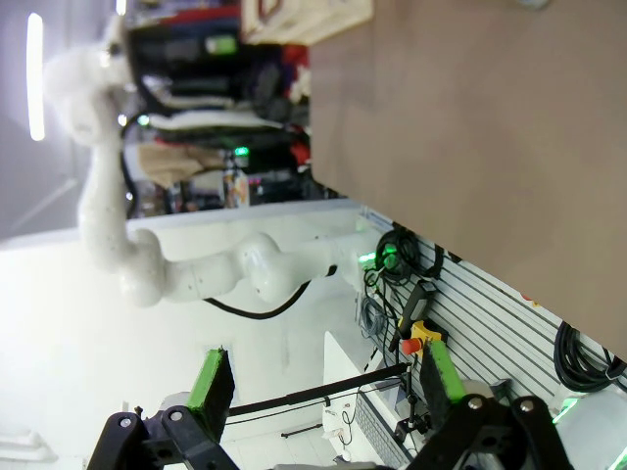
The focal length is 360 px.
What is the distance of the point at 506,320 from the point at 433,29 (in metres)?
0.514

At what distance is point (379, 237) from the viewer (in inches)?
35.15

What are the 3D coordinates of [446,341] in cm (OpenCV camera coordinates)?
(28.2, 21.8, 73.6)

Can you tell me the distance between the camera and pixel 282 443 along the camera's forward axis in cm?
184.0

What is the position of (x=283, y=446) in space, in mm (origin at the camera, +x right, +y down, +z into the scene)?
(-202, 1173, 1825)

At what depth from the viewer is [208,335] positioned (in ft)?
5.322

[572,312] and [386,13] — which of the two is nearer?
[572,312]

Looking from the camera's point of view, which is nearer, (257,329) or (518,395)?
(518,395)

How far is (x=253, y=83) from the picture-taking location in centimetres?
155.9

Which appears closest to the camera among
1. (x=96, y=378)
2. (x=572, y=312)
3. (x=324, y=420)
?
(x=572, y=312)

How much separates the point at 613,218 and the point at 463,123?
25.8 centimetres

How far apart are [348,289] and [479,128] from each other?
4.470ft

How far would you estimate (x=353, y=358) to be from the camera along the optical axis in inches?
39.34

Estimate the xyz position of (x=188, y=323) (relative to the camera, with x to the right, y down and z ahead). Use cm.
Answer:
(-61.4, 38.2, 158.0)

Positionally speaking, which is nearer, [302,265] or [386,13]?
[386,13]

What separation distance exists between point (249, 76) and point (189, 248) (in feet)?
2.795

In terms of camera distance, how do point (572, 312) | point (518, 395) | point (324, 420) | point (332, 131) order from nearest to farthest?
1. point (572, 312)
2. point (518, 395)
3. point (332, 131)
4. point (324, 420)

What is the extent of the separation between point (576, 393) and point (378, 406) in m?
0.528

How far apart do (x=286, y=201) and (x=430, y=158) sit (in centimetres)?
111.8

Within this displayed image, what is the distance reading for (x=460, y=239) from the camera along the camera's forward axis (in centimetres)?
51.5

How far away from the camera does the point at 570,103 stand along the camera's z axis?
299 mm

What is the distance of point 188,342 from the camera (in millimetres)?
1610

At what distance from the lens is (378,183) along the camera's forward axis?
2.323 ft
